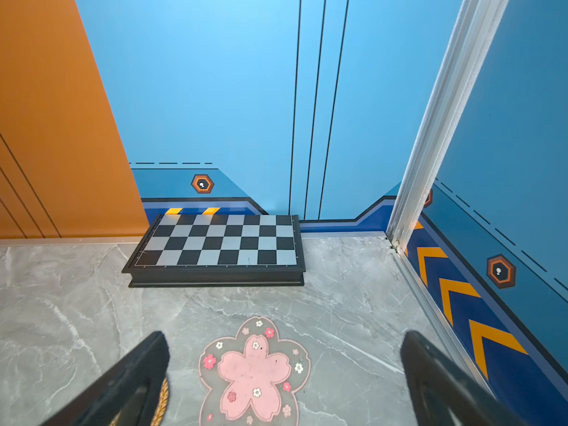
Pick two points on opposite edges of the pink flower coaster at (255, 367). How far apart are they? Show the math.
Actual span ~ 15.1 cm
Edge pixels: (199, 371), (309, 371)
Span in pixels = 309 - 199 = 110 px
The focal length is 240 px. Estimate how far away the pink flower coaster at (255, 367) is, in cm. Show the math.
Distance from the camera = focal length * actual span / span in pixels = 240 * 15.1 / 110 = 32.9 cm
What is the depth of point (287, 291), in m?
0.433
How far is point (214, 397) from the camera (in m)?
0.305
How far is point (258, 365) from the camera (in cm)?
33.5
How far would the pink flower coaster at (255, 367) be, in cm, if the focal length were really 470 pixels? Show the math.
Distance from the camera = focal length * actual span / span in pixels = 470 * 15.1 / 110 = 64.5 cm
